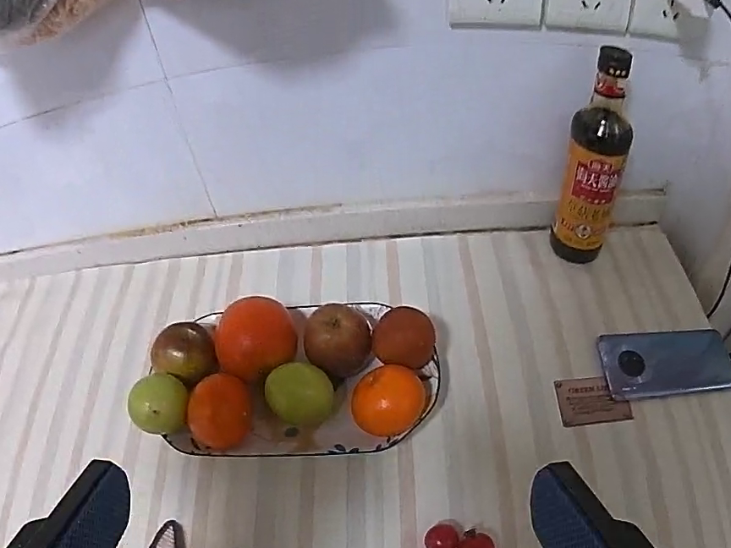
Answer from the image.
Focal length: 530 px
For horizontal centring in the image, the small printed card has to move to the left.
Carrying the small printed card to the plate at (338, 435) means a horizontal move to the left in the frame.
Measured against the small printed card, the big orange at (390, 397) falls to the left in the image.
